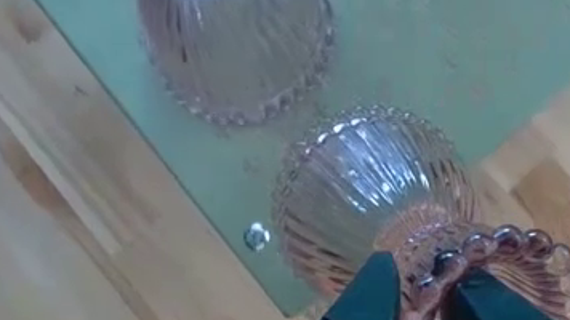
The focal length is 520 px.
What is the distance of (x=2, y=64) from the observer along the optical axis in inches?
15.49

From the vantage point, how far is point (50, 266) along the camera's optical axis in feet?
1.18

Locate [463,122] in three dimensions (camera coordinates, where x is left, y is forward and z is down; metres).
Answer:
(-0.065, 0.181, -0.014)

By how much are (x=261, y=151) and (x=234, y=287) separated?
17.0cm

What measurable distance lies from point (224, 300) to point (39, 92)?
190 mm

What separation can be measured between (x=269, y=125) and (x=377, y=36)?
53 mm

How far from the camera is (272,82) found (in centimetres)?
19.8

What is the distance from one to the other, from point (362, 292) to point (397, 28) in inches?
5.32

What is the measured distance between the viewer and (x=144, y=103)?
0.20 m

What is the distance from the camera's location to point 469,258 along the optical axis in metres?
0.10

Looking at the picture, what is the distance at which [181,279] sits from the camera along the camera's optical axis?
34.3 cm

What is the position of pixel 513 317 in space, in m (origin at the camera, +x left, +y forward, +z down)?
(-0.033, 0.069, 0.023)

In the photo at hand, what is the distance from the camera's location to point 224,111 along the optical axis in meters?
0.20

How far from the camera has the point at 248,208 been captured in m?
0.19

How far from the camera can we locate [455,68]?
7.32 inches

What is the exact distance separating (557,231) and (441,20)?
0.626ft

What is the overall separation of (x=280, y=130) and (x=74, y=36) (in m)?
0.09

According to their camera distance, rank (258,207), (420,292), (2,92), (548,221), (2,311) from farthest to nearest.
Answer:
(2,92) → (2,311) → (548,221) → (258,207) → (420,292)

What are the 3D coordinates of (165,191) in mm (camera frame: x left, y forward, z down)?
(76, 357, 21)

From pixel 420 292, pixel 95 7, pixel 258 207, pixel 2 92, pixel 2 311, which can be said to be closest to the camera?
pixel 420 292

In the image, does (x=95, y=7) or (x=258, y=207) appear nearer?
(x=258, y=207)
